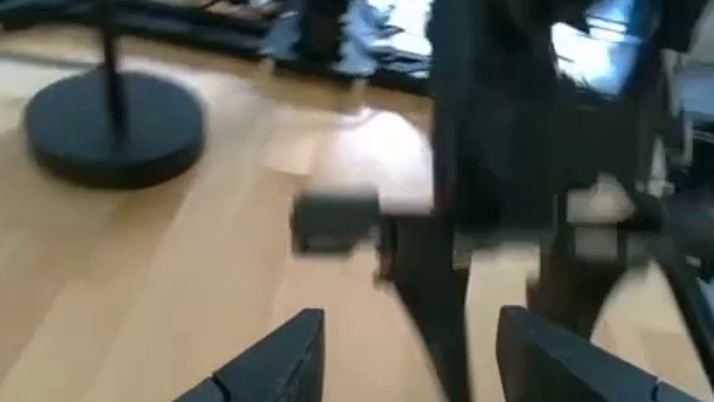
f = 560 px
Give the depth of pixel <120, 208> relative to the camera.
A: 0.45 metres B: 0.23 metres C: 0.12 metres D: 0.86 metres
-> A
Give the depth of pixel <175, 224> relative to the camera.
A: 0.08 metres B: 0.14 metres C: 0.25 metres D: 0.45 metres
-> D
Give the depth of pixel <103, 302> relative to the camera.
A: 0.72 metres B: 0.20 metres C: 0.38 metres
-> C
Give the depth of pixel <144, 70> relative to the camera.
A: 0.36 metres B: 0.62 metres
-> B
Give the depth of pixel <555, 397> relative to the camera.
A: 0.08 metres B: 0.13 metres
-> A
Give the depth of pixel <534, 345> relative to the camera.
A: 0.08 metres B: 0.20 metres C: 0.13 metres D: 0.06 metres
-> A
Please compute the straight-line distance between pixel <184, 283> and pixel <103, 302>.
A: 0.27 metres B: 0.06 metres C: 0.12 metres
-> B
